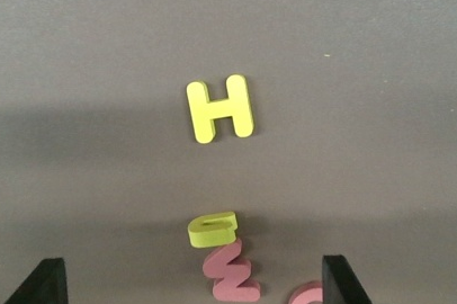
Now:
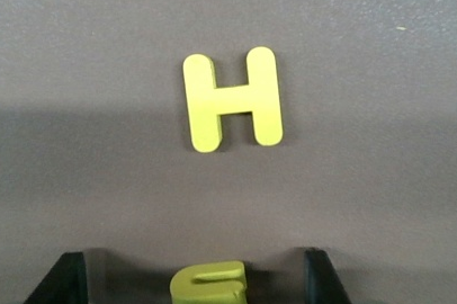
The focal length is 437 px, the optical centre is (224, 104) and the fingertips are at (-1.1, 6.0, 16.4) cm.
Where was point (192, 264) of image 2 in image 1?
[199, 213]
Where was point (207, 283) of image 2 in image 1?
[211, 225]
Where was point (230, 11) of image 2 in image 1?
[214, 50]
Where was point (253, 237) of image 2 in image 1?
[240, 194]
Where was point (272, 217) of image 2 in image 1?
[251, 182]
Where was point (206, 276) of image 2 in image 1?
[210, 221]
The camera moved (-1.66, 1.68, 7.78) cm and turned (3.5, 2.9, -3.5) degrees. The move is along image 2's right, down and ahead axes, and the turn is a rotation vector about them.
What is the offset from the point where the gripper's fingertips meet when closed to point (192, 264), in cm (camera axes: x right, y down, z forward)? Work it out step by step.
In image 1: (199, 213)
Lens distortion: small, but the shift is too small to rely on once the turn is undone
Estimated depth ≈ 15.4 cm
Right of the camera = (x - centre x) · depth / focal length = (192 - 224) · 15.4 / 437 = -1.1 cm
Down from the camera = (y - centre y) · depth / focal length = (264 - 104) · 15.4 / 437 = 5.6 cm
Offset = (right, down, depth) - fingertips = (-1.1, 5.6, 15.4) - (-1.1, 6.0, 16.4) = (0.0, -0.4, -1.0) cm
If I closed now, would that point be between the fingertips? yes
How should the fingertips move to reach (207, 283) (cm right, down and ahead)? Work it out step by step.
In image 1: (211, 225)
Lens distortion: small
Corrected for the turn = (211, 225) rotated by (-3.5, -2.9, 3.5) degrees = (180, 253)
Parallax in y = 253 - 283 = -30 px
Pixels from centre = 253 - 104 = 149 px
Depth = (focal length · move down - pixels from centre · move ahead) / parallax = (437 · 1.68 - 149 · 7.78) / (-30) = (734.16 - 1159.22) / (-30) = -425.06 / (-30) = 14.2 cm
Right of the camera = (x - centre x) · depth / focal length = (207 - 224) · 14.2 / 437 = -0.6 cm
Down from the camera = (y - centre y) · depth / focal length = (283 - 104) · 14.2 / 437 = 5.8 cm
Offset = (right, down, depth) - fingertips = (-0.6, 5.8, 14.2) - (-1.1, 6.0, 16.4) = (0.5, -0.2, -2.2) cm
If I closed now, would that point be between the fingertips? yes
